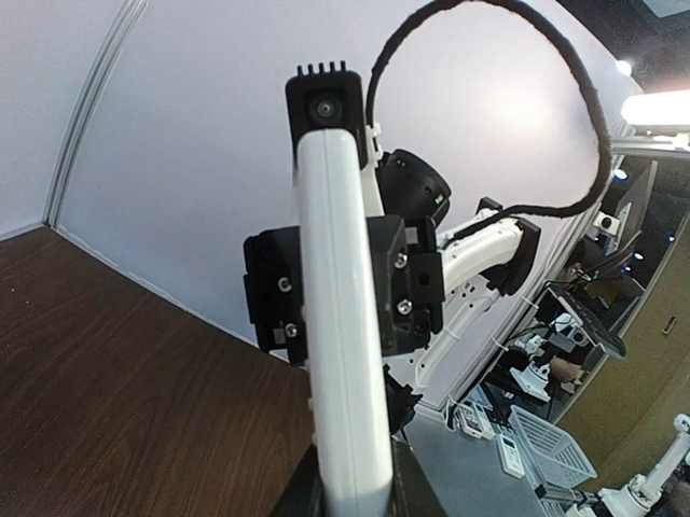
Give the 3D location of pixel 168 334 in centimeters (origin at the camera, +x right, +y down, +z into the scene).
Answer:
(-31.3, 10.9, 55.1)

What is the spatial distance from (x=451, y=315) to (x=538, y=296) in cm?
34.8

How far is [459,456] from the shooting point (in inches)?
26.29

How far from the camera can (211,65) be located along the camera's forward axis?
22.55 inches

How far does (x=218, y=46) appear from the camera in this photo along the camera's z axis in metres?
0.563

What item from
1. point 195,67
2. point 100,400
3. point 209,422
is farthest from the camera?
point 195,67

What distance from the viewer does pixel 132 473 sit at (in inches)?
11.92

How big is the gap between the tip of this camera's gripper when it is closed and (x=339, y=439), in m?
0.027

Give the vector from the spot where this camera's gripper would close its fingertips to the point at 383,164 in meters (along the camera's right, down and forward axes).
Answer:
(0.021, -0.133, 0.176)

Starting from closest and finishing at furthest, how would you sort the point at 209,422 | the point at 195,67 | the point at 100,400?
the point at 100,400
the point at 209,422
the point at 195,67

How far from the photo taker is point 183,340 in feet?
1.845

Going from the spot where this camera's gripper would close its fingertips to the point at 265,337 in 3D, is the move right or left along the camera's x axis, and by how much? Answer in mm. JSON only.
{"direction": "left", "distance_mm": 45}

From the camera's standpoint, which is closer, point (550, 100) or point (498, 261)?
point (498, 261)

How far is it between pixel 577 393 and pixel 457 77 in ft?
9.197

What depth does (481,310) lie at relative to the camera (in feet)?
1.652

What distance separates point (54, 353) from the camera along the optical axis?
0.361 metres

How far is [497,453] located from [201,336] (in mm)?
703

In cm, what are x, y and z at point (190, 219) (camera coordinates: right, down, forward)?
(-32.0, -9.8, 65.4)

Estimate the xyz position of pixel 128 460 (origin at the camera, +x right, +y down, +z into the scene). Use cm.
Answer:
(-25.3, 21.4, 31.4)

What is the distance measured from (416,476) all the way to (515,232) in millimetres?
405

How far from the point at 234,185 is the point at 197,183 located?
75 mm

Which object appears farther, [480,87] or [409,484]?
[480,87]

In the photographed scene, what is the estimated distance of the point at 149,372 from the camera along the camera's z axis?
1.486 feet

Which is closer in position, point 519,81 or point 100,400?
point 100,400

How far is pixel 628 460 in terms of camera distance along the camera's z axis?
1.707 meters

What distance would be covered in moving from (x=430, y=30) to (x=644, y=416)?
2585 millimetres

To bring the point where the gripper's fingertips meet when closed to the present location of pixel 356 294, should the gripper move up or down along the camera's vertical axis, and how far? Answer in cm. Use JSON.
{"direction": "up", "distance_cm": 4.7}
